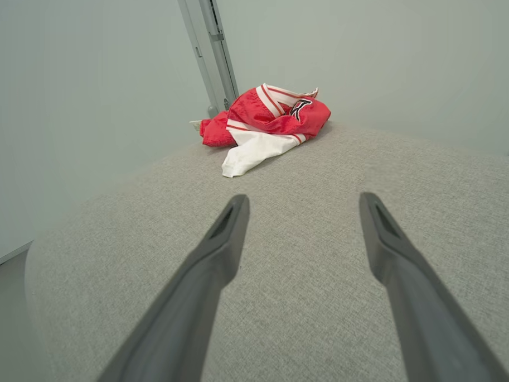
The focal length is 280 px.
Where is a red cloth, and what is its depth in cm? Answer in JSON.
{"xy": [277, 111], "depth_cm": 41.7}
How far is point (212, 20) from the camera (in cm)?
102.1
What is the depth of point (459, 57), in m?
0.58
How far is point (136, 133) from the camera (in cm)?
94.4
